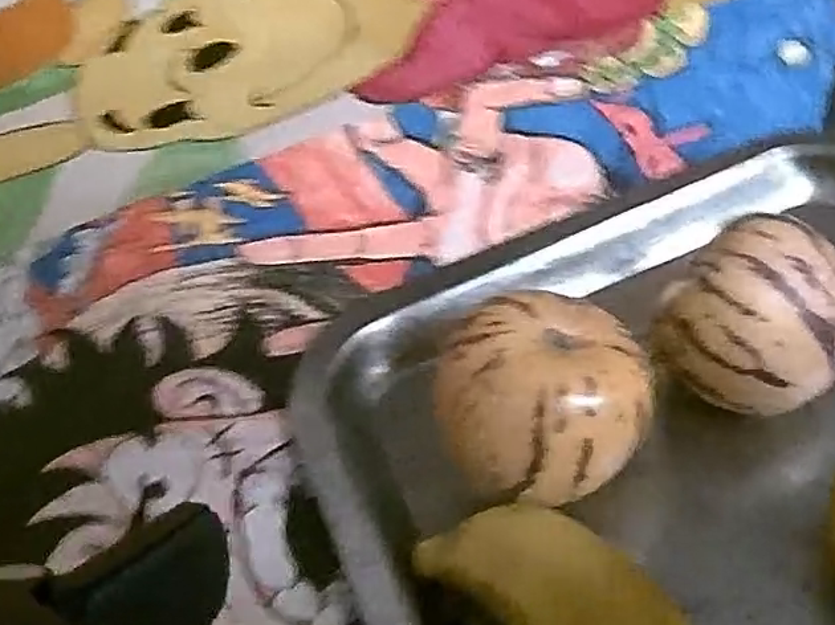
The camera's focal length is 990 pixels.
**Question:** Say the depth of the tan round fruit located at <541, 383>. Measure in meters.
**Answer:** Estimated at 0.224 meters.

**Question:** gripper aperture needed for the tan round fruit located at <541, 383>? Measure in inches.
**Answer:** Somewhere near 2.1 inches.

